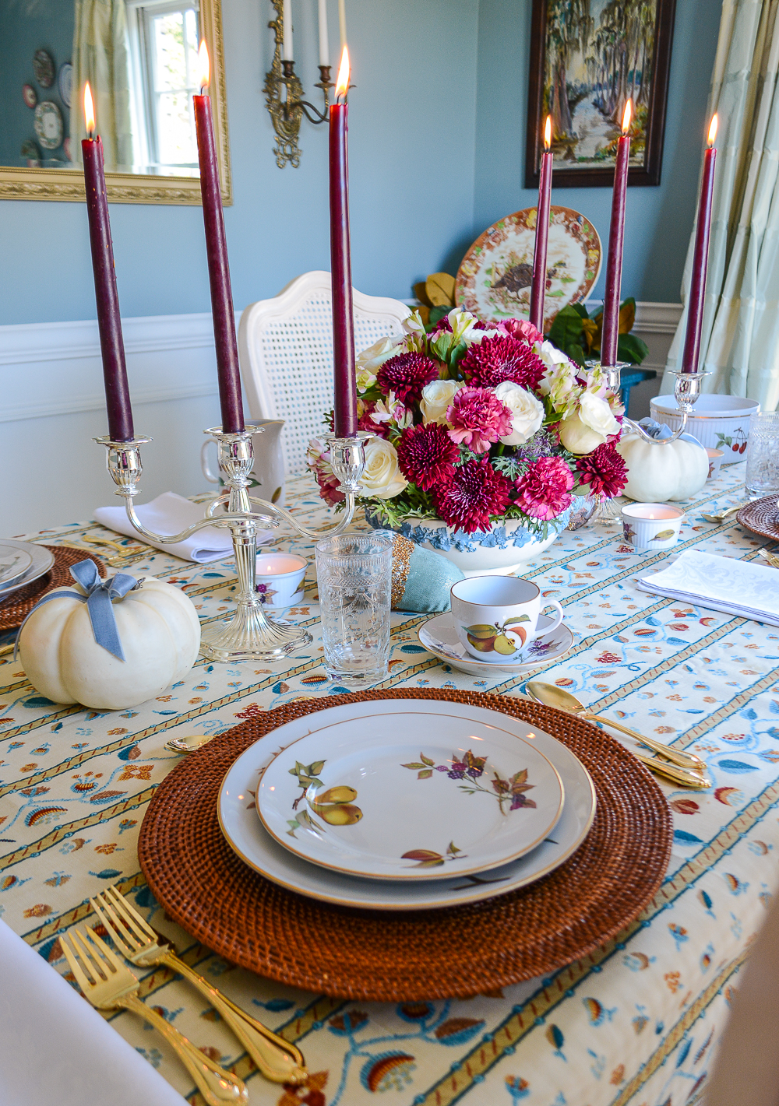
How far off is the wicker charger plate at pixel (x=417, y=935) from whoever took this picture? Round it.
68 centimeters.
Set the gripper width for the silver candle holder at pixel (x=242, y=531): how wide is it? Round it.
24 centimeters.
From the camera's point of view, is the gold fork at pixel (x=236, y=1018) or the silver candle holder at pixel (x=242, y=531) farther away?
The silver candle holder.
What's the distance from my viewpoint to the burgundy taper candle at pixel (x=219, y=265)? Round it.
103 centimeters.
